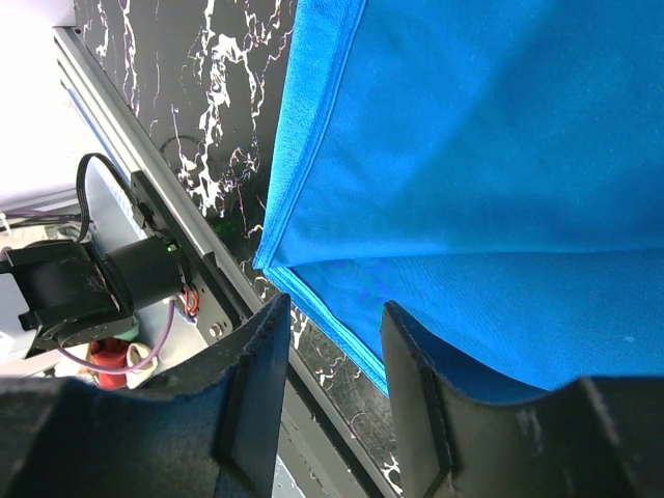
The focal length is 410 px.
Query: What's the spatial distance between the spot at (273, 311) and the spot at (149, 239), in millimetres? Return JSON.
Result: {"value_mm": 310}
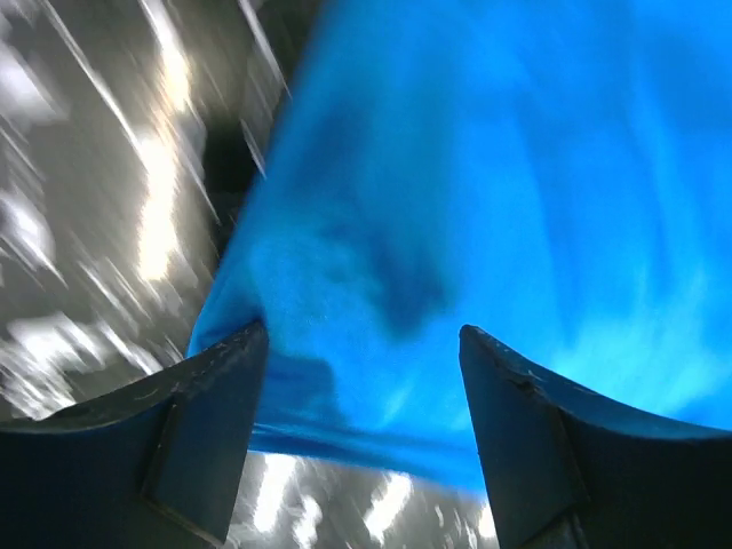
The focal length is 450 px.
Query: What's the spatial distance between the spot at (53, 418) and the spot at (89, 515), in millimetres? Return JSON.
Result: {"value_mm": 17}
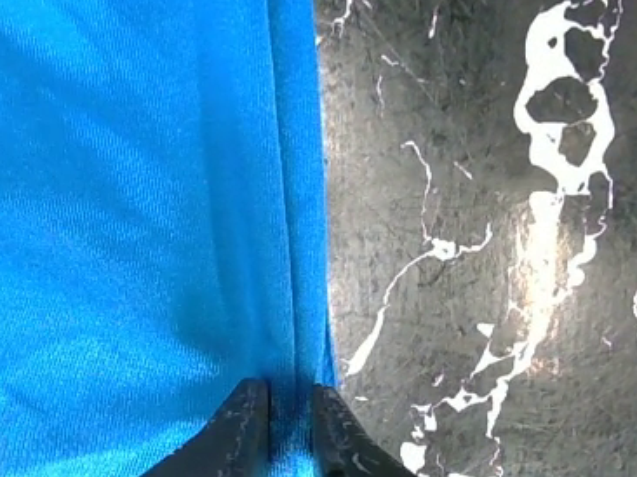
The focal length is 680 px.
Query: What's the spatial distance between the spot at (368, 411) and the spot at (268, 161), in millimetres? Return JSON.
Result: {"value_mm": 72}
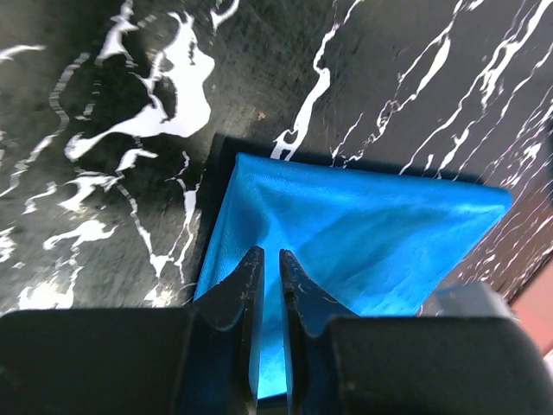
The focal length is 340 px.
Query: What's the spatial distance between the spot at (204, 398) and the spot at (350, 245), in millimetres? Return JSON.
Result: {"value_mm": 187}
